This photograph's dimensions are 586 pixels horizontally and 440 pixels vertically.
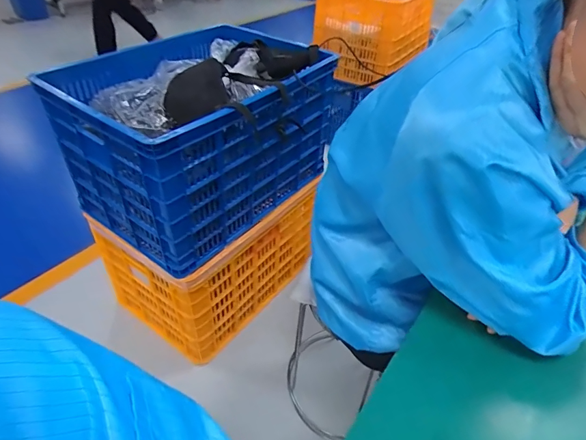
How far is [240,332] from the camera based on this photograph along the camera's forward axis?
1.332 m

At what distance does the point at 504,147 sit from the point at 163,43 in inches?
38.15

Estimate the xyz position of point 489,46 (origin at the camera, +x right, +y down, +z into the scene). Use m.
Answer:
(0.191, -0.169, 0.388)

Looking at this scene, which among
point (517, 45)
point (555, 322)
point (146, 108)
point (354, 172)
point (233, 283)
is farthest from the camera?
point (233, 283)

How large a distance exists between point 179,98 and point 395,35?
131.4cm

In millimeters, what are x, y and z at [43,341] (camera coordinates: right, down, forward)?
(-108, 53, 171)

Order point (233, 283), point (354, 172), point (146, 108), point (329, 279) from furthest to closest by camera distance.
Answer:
point (233, 283) → point (146, 108) → point (329, 279) → point (354, 172)

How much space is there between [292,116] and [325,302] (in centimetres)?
56.7

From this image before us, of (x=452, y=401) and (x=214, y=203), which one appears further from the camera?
(x=214, y=203)

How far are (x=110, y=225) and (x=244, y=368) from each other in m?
0.595

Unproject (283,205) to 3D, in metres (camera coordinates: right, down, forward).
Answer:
(-0.031, -0.043, 1.230)

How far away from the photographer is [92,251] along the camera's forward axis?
55.90 inches

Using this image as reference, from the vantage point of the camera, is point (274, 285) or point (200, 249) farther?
point (274, 285)

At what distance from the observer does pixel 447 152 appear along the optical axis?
1.221 ft

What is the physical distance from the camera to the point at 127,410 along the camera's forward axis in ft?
0.615

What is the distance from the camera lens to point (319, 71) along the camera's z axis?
1.046 meters

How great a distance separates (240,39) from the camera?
1230mm

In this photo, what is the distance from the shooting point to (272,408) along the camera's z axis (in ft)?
3.912

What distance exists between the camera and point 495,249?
0.412 metres

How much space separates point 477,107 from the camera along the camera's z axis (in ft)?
1.222

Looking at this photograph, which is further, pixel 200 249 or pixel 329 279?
pixel 200 249

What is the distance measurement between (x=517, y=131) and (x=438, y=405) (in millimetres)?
306

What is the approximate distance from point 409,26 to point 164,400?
204.3cm
